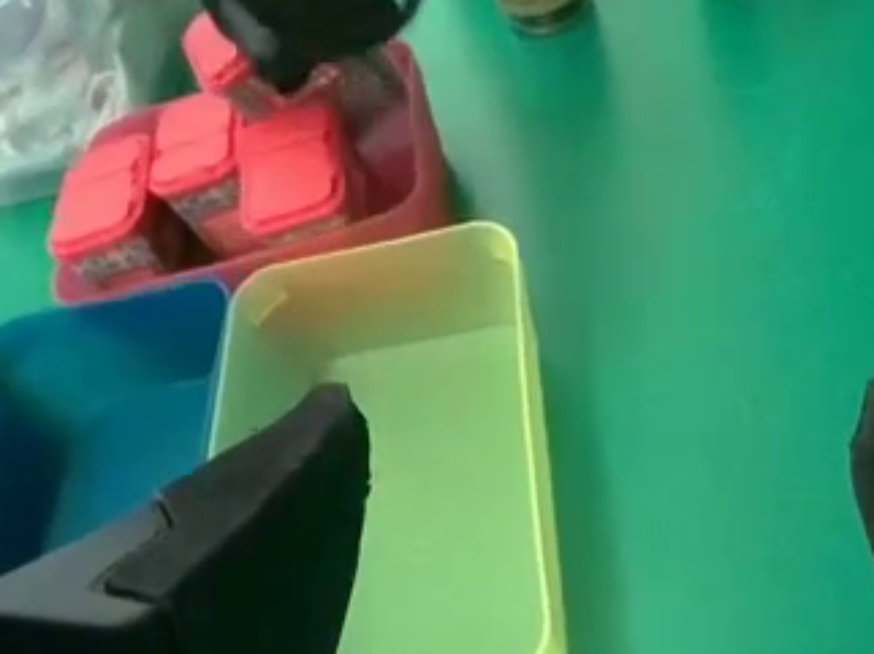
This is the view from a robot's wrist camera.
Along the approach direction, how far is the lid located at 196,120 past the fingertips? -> 34 centimetres
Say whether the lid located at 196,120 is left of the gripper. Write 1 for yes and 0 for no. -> 1
